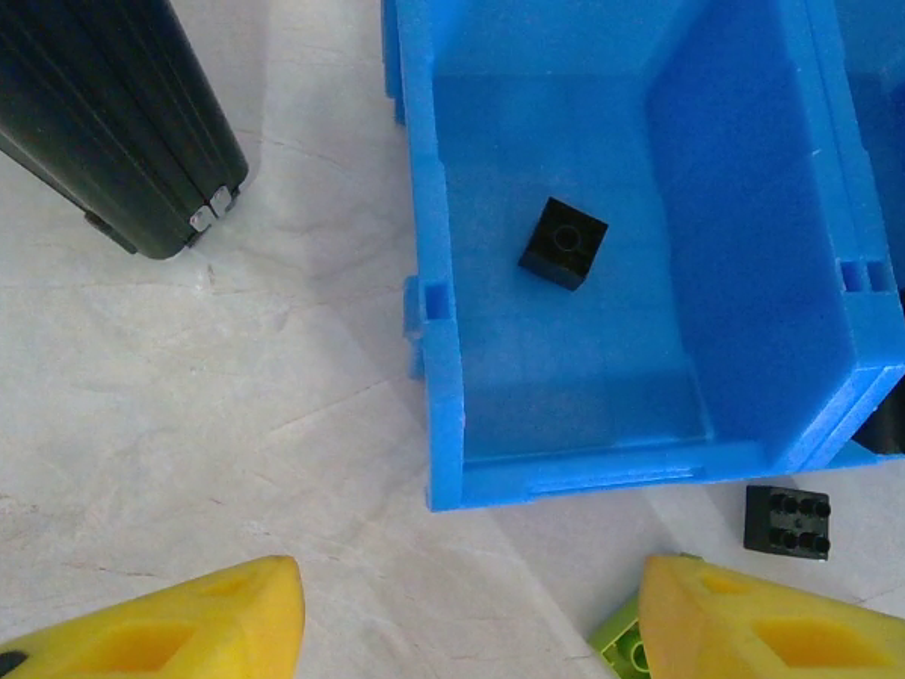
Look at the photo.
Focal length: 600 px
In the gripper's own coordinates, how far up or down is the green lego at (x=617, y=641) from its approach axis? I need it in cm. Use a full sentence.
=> The up/down move of the end effector in its own frame that lines it up with the green lego at (x=617, y=641) is 15.4cm down.
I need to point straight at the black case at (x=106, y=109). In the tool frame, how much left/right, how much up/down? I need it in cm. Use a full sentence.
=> To line the gripper up with the black case at (x=106, y=109) in its own frame, it should move 11.3cm to the left and 6.4cm up.
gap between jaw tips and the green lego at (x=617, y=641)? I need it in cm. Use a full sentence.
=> The Euclidean distance from the gripper fingertips to the green lego at (x=617, y=641) is 20.3cm.
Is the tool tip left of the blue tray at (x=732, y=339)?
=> yep
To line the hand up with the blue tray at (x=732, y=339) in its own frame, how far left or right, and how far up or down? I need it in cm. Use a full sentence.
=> To line the gripper up with the blue tray at (x=732, y=339) in its own frame, it should move 11.8cm to the right and 3.3cm down.
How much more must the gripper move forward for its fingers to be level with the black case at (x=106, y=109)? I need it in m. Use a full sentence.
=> For the fingertips to be even with the black case at (x=106, y=109), the arm must advance 0.132m.
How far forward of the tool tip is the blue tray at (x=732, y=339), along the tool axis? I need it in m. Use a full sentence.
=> Measured along the approach axis, the fingertips are short of the blue tray at (x=732, y=339) by 0.173m.
